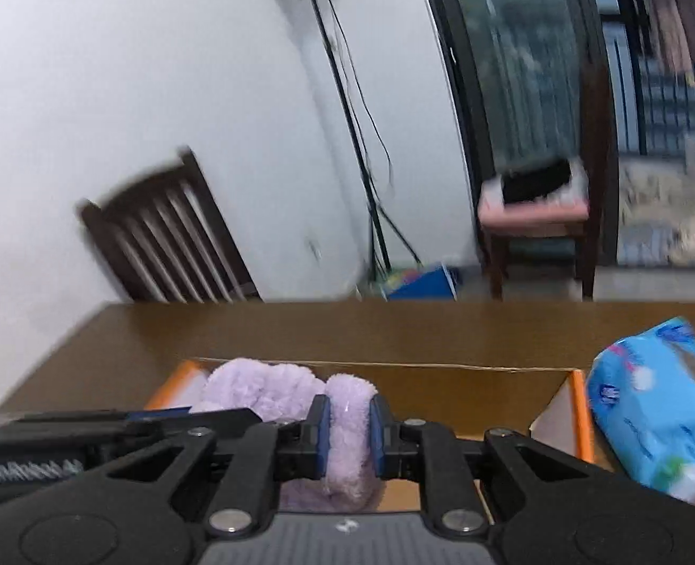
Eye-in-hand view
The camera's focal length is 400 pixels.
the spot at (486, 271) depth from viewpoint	178cm.
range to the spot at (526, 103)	149cm.
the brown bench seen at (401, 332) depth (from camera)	42cm.
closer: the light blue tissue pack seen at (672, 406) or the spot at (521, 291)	The light blue tissue pack seen at (672, 406).
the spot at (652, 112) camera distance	225cm.
